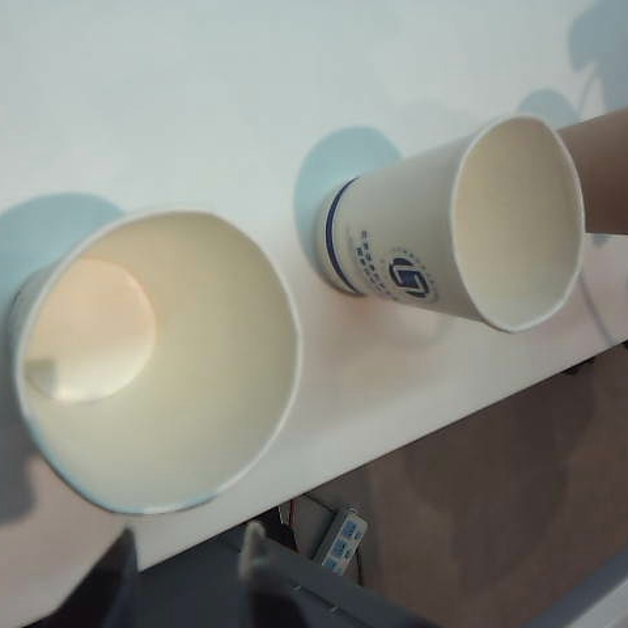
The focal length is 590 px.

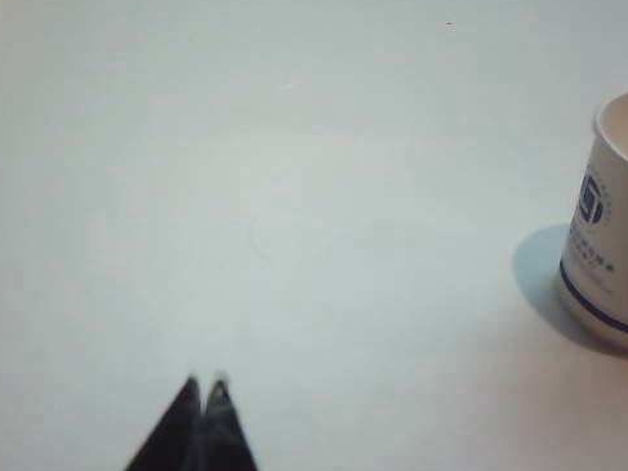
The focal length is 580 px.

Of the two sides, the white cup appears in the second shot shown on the right.
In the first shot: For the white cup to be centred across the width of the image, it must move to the left.
